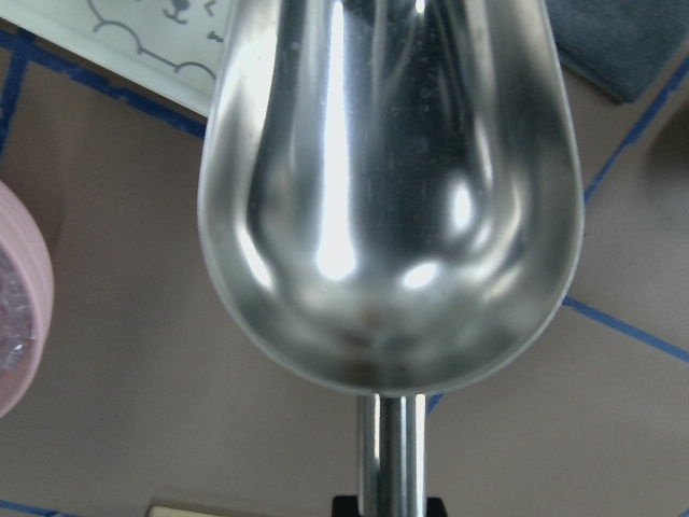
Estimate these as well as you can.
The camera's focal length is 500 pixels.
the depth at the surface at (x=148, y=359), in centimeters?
40.6 centimeters
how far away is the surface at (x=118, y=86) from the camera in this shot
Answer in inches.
12.3 inches
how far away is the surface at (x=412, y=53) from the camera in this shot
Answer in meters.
0.140 meters
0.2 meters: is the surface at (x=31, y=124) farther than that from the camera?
yes
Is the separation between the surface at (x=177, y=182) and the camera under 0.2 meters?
no
